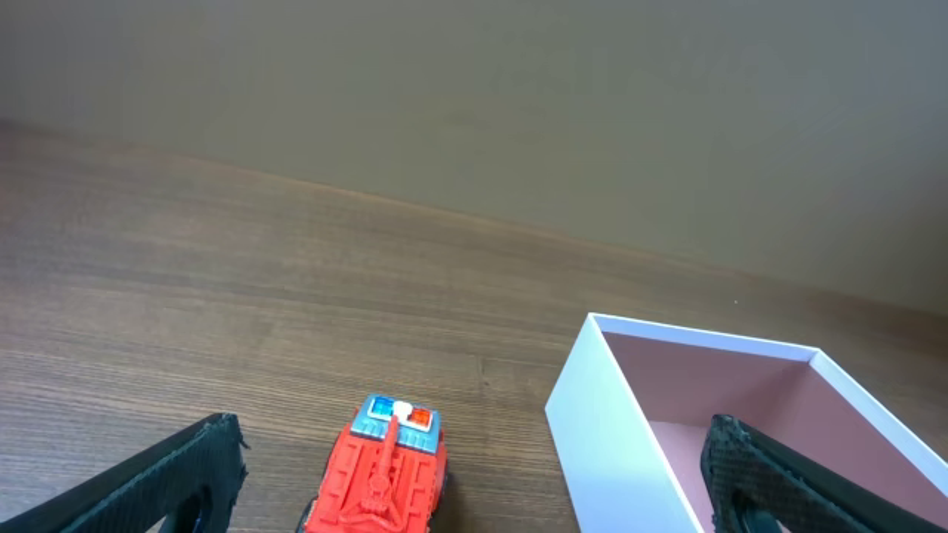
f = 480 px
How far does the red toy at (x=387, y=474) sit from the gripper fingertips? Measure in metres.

Looks like 0.121 m.

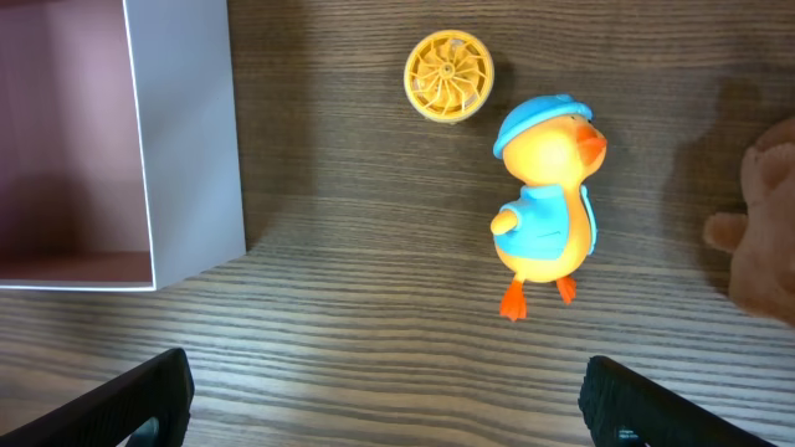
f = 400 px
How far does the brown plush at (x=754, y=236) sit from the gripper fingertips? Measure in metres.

Looks like 0.226 m.

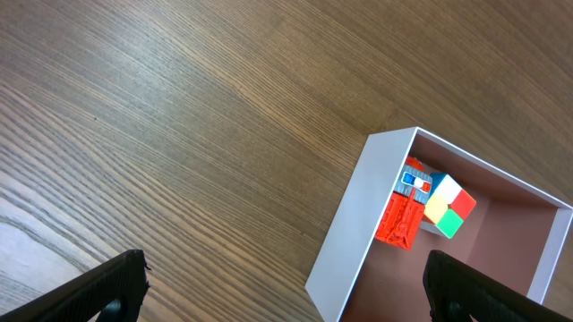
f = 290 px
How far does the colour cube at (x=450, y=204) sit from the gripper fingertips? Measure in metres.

Looks like 0.271 m.

